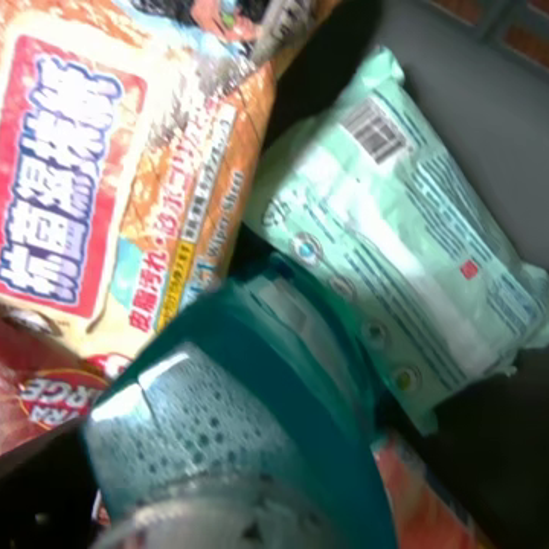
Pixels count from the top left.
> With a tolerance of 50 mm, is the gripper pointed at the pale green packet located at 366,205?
yes
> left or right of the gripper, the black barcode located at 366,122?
right
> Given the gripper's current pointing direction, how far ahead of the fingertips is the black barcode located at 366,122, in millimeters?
110 mm
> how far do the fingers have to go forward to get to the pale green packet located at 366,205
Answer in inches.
3.7 in
